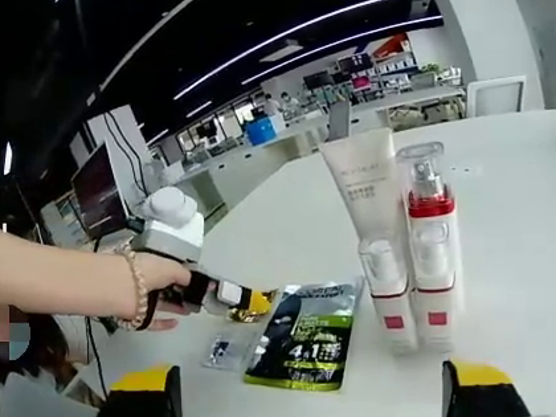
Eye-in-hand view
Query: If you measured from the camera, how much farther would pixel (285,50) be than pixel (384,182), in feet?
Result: 16.7
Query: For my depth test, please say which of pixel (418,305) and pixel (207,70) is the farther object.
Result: pixel (207,70)
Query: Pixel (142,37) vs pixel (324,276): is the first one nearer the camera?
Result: No.
